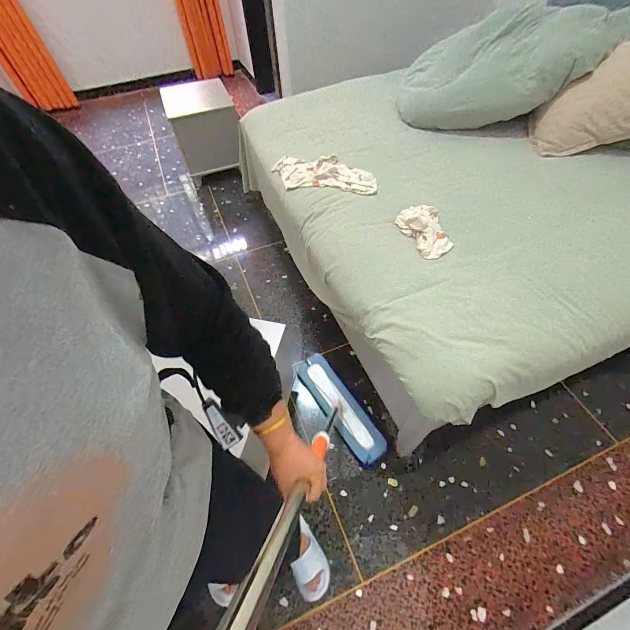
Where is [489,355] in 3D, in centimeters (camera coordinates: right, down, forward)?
(41.1, 9.6, 75.4)

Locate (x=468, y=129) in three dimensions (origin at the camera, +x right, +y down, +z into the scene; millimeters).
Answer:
(621, -751, 1298)

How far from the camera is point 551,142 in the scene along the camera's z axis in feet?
3.99

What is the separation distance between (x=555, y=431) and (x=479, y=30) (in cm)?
152.6

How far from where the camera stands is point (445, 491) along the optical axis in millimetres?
1047

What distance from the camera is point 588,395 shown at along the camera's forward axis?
118.9 centimetres

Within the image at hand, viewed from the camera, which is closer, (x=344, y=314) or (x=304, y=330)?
(x=344, y=314)

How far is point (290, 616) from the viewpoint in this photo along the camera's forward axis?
900 millimetres

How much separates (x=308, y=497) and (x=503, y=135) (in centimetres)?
143.6

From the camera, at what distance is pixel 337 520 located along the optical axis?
102.3cm

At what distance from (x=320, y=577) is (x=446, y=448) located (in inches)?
22.04

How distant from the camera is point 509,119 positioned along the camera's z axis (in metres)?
1.25

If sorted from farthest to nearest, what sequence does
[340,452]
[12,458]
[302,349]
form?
[302,349] → [340,452] → [12,458]

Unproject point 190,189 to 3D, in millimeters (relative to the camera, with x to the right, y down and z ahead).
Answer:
(-802, -805, 2061)

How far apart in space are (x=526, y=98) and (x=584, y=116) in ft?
0.68

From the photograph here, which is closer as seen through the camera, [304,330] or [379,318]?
[379,318]

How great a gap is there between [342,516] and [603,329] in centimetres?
90.3

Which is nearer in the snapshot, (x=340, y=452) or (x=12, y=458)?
(x=12, y=458)

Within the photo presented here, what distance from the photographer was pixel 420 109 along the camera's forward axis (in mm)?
1319

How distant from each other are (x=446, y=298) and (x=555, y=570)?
860mm

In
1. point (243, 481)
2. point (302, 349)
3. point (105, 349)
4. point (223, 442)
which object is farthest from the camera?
point (302, 349)

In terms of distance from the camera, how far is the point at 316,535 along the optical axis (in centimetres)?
99.5

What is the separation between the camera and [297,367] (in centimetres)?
131.3
